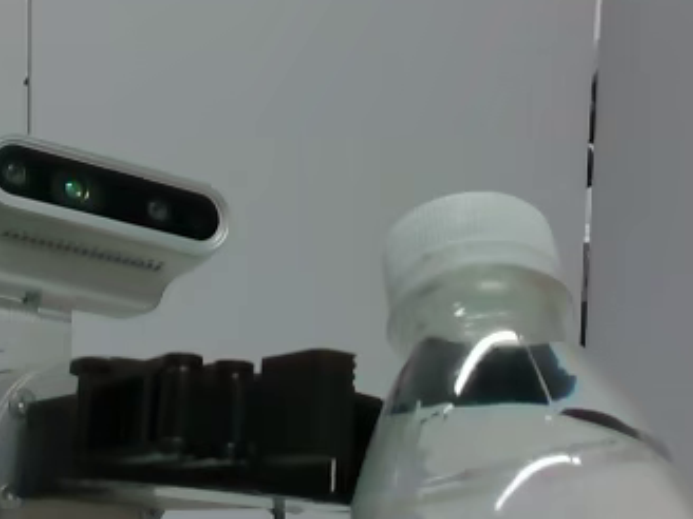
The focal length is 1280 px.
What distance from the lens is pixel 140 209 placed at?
0.367m

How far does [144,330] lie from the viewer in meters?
0.860

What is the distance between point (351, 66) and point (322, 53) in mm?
23

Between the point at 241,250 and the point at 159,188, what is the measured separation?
0.499 meters

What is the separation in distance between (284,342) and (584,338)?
21.7 centimetres

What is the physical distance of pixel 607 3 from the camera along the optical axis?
0.888 meters

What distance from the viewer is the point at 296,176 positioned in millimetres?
875

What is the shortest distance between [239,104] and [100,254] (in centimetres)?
50.1

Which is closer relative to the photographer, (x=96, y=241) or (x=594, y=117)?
(x=96, y=241)

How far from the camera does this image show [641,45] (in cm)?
85.1

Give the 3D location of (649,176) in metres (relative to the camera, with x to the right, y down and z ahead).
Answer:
(0.196, -0.054, 0.848)

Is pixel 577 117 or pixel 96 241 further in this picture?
pixel 577 117

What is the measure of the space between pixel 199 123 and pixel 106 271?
0.486 meters

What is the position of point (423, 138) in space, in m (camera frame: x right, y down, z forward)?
(0.054, -0.085, 0.898)

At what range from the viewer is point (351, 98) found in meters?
0.879

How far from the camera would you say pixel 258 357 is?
0.885 m

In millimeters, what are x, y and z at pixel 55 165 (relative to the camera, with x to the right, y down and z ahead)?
(-80, -26, 349)

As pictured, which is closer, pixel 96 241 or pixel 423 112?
pixel 96 241

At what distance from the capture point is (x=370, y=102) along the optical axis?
2.898 feet

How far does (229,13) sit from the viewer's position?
847 millimetres
